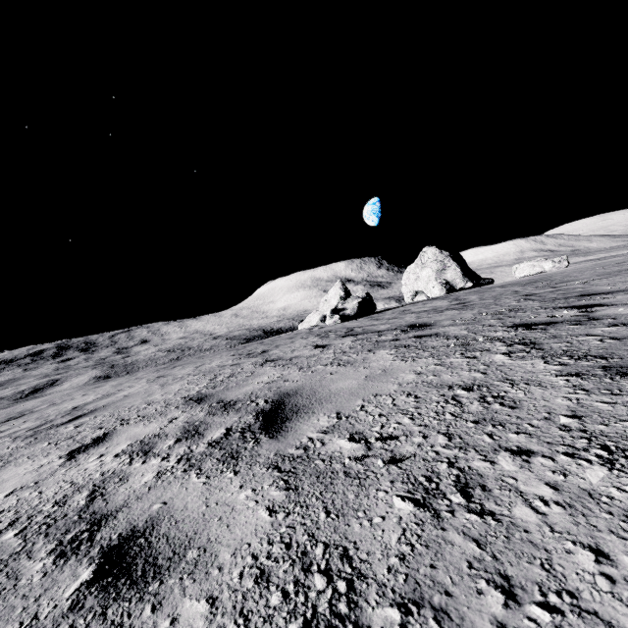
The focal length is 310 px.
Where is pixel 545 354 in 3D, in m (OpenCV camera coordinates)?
(1.77, 0.31, 2.41)

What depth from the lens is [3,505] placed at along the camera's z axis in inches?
79.2

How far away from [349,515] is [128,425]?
124 inches

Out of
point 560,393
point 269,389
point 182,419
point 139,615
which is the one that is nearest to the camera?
point 139,615

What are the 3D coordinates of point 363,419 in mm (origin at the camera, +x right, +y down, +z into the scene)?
(310, 661, 1967)

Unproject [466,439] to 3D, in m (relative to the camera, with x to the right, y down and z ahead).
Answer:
(0.71, 0.59, 1.47)

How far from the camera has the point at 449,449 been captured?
1418 mm

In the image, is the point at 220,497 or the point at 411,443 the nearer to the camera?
the point at 220,497

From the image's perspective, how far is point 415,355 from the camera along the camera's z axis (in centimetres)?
337

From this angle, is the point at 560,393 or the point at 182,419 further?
the point at 182,419

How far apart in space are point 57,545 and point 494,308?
21.2ft

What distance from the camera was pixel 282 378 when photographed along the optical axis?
12.8ft

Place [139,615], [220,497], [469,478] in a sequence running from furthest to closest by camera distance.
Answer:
[220,497] > [469,478] > [139,615]

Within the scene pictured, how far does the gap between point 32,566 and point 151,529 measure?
475 mm

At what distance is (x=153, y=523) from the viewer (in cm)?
137

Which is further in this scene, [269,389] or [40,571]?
[269,389]

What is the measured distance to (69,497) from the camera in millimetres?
1873

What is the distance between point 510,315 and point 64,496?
5.32 metres

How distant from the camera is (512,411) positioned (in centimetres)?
162

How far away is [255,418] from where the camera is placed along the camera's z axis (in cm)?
249

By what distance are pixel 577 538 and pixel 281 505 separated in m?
0.97

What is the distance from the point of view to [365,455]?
1535 mm

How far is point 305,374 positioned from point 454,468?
8.54ft
